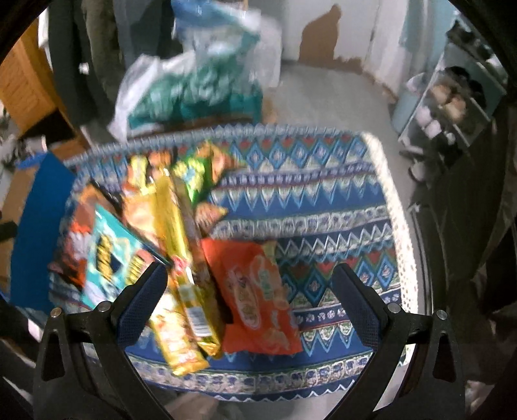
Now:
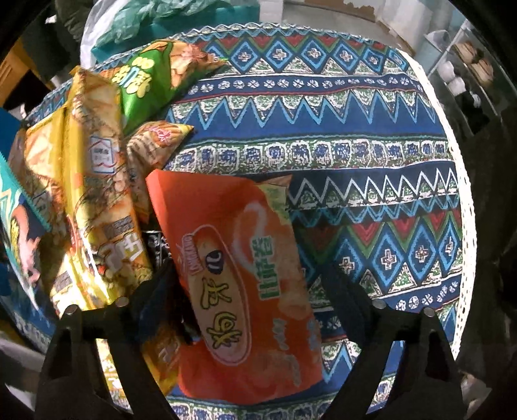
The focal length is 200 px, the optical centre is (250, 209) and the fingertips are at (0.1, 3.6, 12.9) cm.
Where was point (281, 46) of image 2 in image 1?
[278, 148]
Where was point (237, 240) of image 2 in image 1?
[252, 272]
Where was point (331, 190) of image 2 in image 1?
[305, 246]
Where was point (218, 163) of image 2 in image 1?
[242, 231]
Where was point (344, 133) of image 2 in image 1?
[314, 211]
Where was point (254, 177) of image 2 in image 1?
[259, 241]
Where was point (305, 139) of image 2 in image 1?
[291, 216]
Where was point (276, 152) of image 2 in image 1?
[274, 225]
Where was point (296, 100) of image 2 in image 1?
[287, 191]
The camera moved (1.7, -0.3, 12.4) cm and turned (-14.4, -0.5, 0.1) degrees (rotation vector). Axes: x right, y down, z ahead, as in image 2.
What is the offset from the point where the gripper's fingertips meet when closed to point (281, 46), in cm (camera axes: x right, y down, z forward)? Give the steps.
Same point in image 1: (278, 148)
Lens distortion: too large to triangulate
Estimated depth ≈ 15.9 cm
Right of the camera ≈ 3.3 cm
Down from the camera ≈ -17.3 cm
From the fingertips = (right, down, depth) − fingertips = (3.3, -17.3, 15.9) − (0.1, 3.6, 12.9) = (3.2, -20.9, 3.0) cm
Between the fingers? no
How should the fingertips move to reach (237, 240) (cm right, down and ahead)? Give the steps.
Same point in image 1: (252, 272)
Lens distortion: too large to triangulate
Estimated depth ≈ 9.8 cm
Right of the camera = (x − centre x) × depth / focal length = (237 − 250) × 9.8 / 200 = -0.6 cm
Down from the camera = (y − centre y) × depth / focal length = (240 − 209) × 9.8 / 200 = 1.5 cm
From the fingertips = (right, down, depth) − fingertips = (-0.6, 1.5, 9.8) − (0.1, 3.6, 12.9) = (-0.7, -2.1, -3.1) cm
Between the fingers? no
